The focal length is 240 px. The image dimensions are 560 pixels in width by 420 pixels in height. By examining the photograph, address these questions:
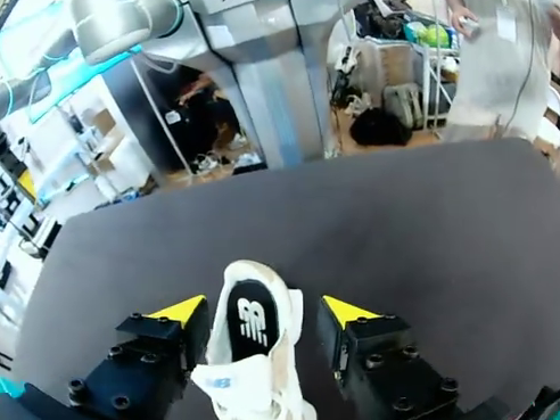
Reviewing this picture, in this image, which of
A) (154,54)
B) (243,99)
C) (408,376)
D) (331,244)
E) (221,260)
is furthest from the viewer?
(243,99)

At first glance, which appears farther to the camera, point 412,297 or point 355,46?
point 355,46

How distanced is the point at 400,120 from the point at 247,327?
189.8 cm

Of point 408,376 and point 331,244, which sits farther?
point 331,244

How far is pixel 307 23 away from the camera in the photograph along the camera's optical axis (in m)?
0.463

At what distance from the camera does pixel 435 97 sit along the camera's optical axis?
148.2 centimetres

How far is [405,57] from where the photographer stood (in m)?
1.439

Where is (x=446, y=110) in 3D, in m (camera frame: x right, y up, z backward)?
(1.453, 0.837, -1.581)

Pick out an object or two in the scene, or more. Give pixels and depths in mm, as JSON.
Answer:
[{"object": "shoe", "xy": [249, 373], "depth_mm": 144}]

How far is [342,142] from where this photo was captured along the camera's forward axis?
1.820 m

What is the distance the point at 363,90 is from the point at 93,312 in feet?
8.138

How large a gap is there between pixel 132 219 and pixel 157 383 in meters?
0.630

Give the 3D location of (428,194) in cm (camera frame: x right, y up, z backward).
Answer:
(28.0, 2.9, -39.1)

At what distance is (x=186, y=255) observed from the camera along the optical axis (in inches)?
17.17

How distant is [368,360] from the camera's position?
65mm

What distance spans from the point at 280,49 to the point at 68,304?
89.1 cm

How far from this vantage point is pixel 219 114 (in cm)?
232.2

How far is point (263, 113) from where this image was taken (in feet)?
2.454
